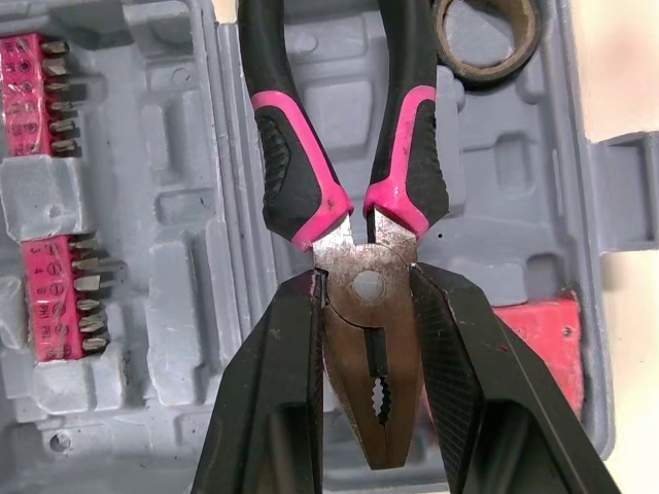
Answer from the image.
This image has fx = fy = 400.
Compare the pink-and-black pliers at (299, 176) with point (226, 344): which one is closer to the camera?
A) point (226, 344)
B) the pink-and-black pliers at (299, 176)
B
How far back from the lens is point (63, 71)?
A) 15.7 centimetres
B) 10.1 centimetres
A
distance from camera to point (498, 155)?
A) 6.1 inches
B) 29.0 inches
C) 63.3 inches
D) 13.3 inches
A
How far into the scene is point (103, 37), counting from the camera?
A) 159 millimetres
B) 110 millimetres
A
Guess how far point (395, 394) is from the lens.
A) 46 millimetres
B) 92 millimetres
B
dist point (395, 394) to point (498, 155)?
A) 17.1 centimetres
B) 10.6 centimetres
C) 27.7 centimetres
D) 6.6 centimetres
B
